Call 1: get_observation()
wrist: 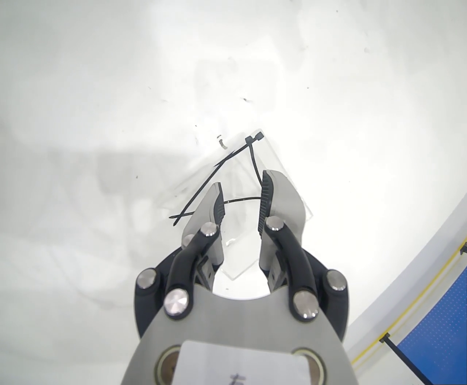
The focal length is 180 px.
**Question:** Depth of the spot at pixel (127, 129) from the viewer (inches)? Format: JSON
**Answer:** {"result_in": 5.6}

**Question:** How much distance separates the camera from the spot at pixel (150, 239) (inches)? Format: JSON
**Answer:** {"result_in": 6.7}

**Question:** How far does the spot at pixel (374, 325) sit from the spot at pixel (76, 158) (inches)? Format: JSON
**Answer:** {"result_in": 110.7}

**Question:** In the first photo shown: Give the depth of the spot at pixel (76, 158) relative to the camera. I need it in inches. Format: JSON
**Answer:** {"result_in": 5.4}

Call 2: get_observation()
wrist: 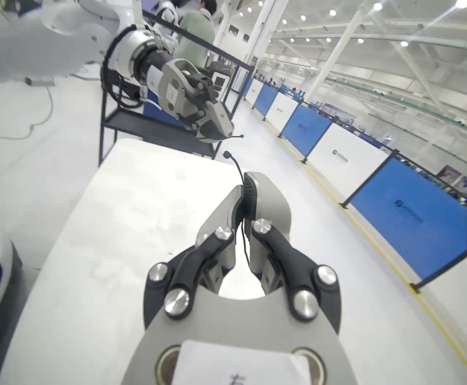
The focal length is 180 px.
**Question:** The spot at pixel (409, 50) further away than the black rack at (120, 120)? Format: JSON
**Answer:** {"result": true}

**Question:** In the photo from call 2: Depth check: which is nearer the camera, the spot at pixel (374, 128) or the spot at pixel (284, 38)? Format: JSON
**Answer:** {"result": "spot at pixel (374, 128)"}

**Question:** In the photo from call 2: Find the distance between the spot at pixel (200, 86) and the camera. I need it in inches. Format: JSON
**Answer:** {"result_in": 8.6}

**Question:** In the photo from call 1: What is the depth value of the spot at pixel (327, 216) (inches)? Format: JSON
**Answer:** {"result_in": 8.5}

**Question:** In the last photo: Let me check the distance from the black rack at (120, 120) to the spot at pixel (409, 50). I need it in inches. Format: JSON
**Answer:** {"result_in": 269.9}

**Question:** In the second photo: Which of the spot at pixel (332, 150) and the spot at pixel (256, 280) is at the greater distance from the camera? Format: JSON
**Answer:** {"result": "spot at pixel (332, 150)"}

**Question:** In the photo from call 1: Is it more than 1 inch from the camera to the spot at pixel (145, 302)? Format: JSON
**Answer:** {"result": true}

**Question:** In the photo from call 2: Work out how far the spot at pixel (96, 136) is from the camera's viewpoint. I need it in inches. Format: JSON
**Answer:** {"result_in": 59.8}

